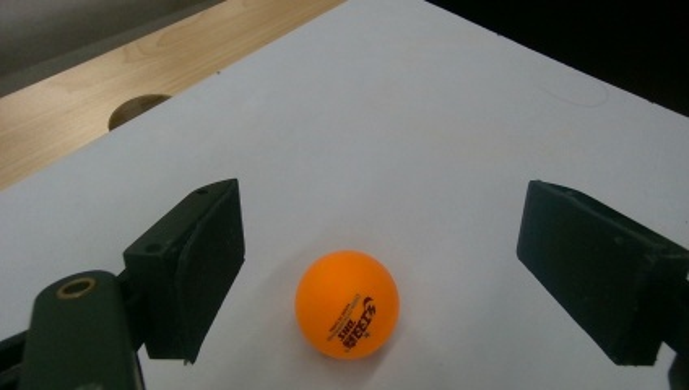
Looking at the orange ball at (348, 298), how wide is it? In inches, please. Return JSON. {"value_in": 1.5}
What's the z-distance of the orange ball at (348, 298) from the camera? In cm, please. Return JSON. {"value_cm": 12.1}
